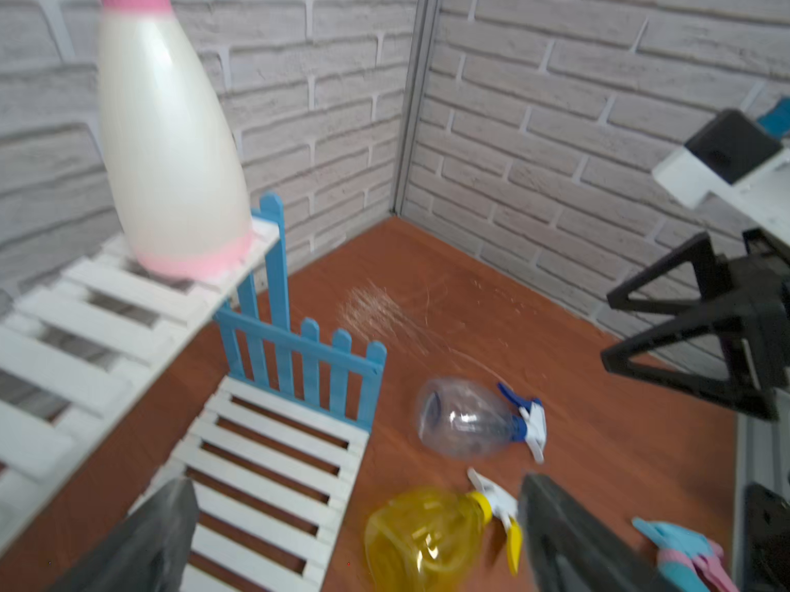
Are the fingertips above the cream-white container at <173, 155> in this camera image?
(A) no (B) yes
(A)

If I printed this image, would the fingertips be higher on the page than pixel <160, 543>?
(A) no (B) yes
(B)

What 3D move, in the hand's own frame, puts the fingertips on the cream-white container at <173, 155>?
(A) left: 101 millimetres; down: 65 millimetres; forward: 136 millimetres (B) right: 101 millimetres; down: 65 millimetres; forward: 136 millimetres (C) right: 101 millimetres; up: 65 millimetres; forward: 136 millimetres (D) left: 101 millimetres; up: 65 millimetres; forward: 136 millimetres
(D)

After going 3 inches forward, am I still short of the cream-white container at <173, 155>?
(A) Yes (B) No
(A)

